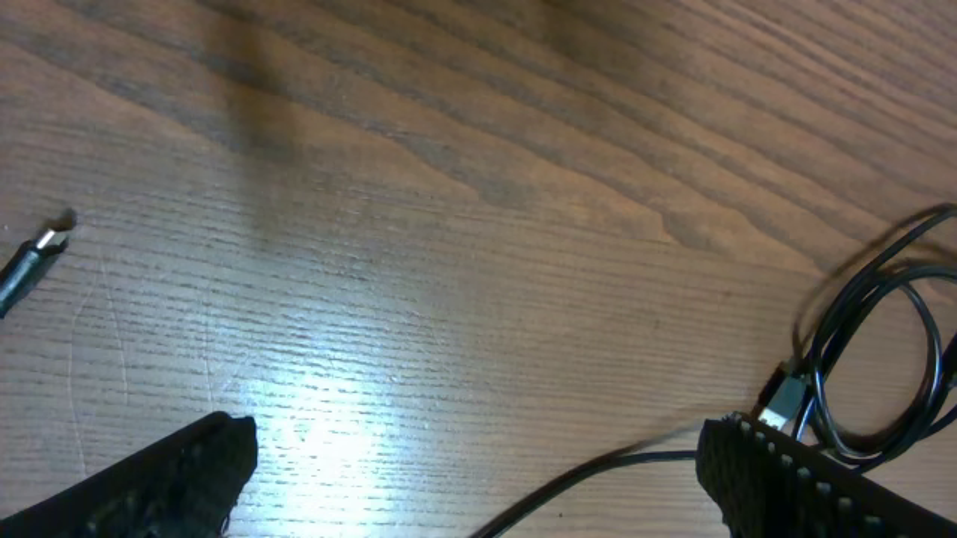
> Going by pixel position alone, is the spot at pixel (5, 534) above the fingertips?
no
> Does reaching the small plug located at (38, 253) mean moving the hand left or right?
left
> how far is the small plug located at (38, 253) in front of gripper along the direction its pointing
5.6 centimetres
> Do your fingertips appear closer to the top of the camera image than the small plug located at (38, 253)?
no
